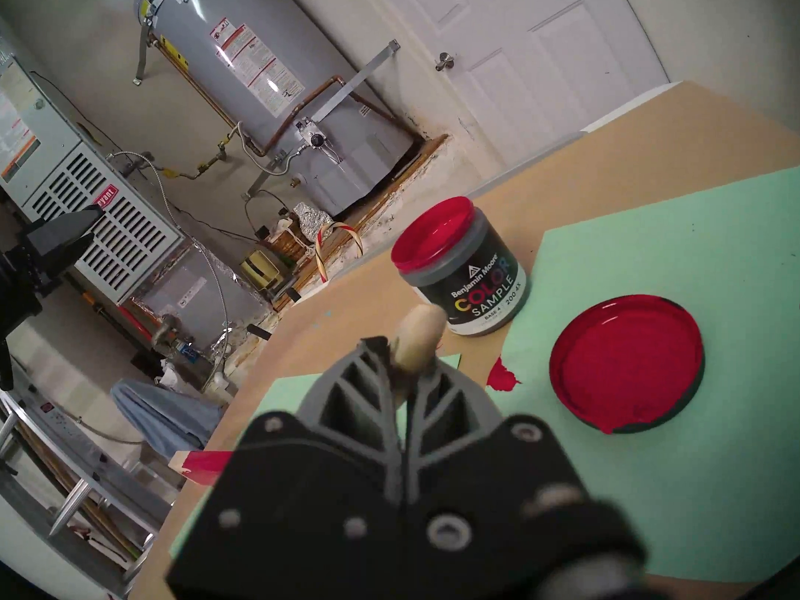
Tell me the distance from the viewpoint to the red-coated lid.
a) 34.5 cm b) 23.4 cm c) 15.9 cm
c
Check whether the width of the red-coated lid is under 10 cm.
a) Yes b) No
a
